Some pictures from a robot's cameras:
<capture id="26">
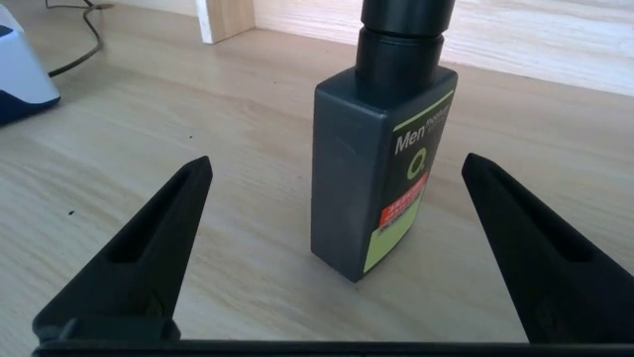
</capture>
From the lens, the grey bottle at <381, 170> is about 0.118 m away.
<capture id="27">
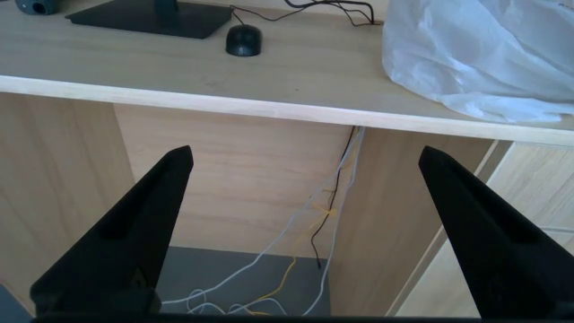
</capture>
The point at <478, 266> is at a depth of 0.090 m.
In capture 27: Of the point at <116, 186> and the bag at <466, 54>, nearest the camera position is the bag at <466, 54>.
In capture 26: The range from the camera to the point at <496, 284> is 0.166 m.
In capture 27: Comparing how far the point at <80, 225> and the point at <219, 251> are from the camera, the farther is the point at <219, 251>.
